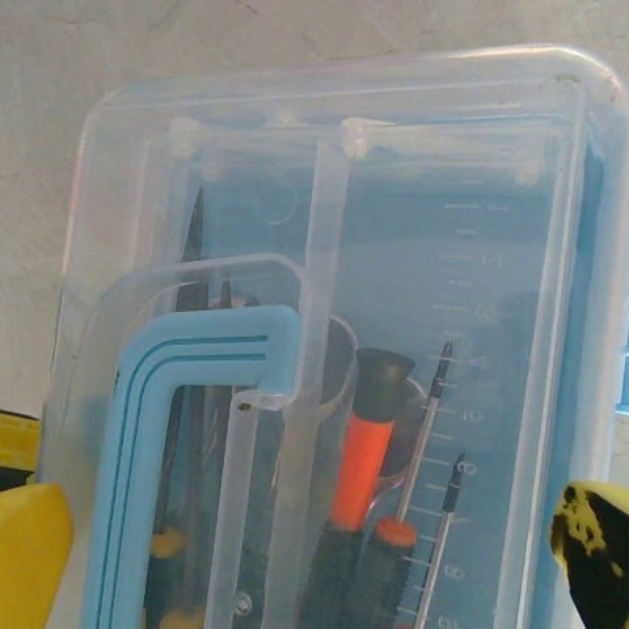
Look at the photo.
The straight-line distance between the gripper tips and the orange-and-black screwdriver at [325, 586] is 55 mm.
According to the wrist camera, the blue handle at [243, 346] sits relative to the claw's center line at 13 mm up.
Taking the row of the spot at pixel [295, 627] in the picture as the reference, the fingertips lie above it.
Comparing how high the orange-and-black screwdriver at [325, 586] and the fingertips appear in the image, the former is lower.
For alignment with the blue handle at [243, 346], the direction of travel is left.
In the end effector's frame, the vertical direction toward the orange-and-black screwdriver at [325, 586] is down.
